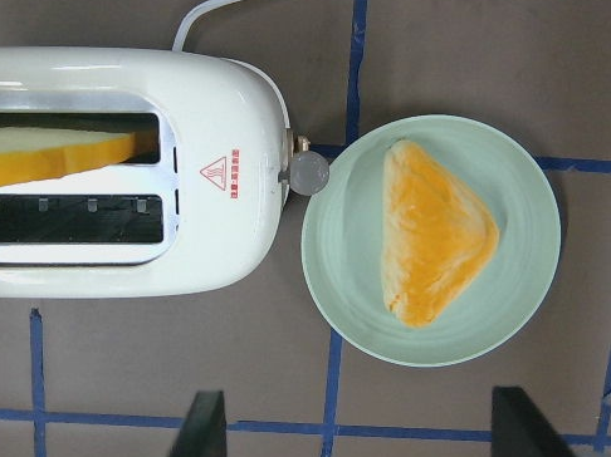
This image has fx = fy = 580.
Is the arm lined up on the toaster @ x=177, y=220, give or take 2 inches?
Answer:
no
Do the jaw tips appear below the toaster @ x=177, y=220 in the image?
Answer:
yes
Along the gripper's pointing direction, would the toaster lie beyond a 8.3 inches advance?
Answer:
no
